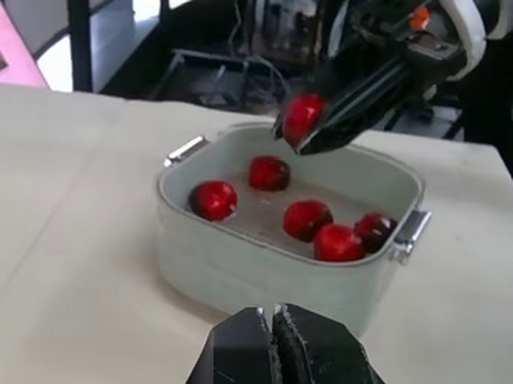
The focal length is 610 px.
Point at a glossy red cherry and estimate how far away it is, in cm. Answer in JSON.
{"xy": [337, 241], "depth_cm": 35.9}
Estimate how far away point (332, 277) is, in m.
0.32
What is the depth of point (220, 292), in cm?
35.8
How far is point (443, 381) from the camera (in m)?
0.36
